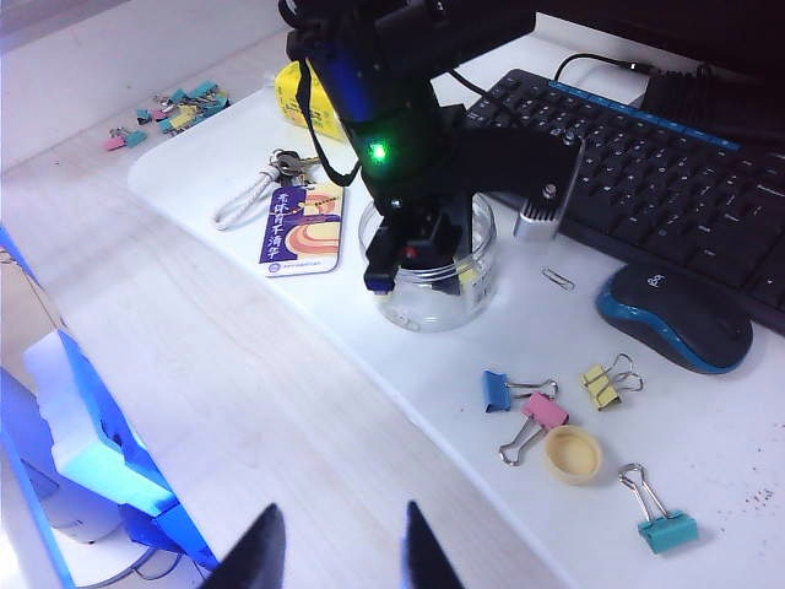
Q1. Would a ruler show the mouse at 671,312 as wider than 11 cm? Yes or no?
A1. no

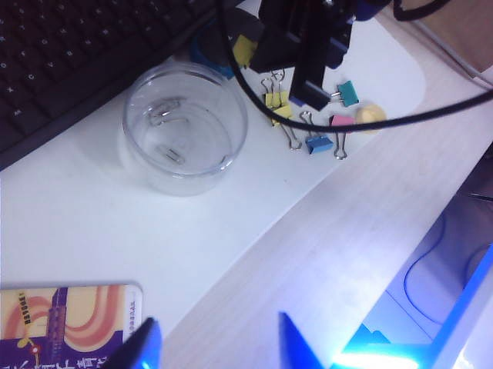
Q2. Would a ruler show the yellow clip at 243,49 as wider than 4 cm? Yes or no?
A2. no

